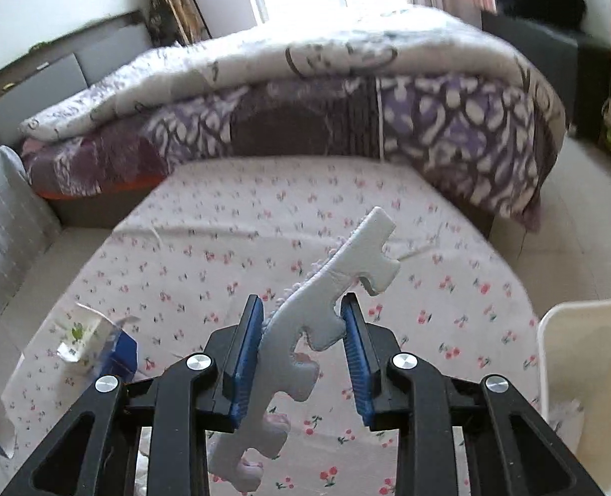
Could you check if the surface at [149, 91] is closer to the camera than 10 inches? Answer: no
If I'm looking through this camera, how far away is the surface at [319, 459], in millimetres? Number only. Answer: 197
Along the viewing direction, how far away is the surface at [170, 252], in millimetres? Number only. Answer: 395
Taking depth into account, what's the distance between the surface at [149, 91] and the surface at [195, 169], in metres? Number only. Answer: 0.35
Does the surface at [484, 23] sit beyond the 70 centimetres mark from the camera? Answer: yes
